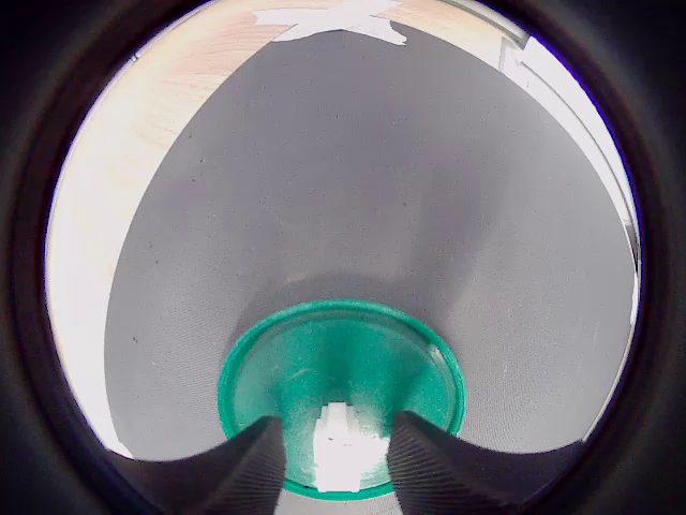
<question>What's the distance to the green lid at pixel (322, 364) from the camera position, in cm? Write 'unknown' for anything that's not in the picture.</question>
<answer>approx. 9.0 centimeters</answer>
